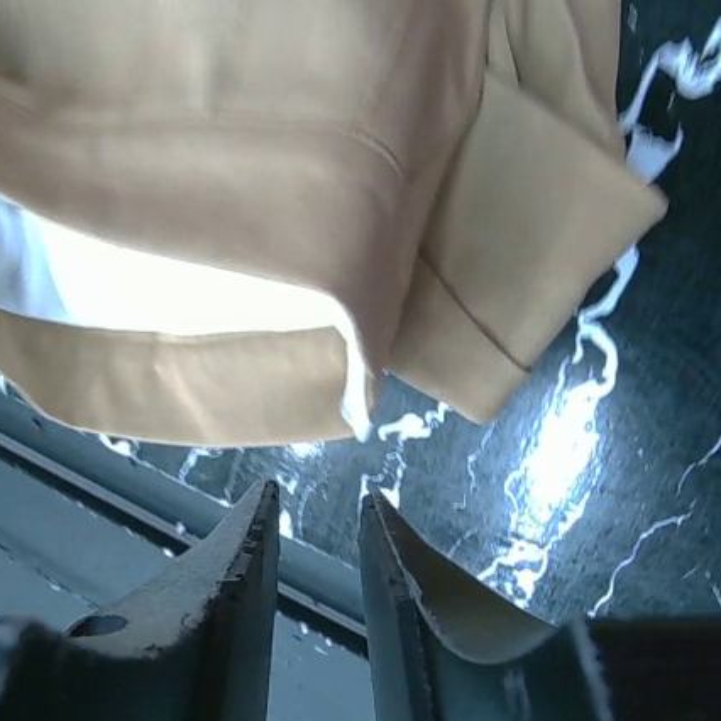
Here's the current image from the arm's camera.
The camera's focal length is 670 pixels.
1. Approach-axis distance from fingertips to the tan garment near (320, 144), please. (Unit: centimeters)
6.7
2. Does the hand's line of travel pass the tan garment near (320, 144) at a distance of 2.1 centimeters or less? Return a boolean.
false
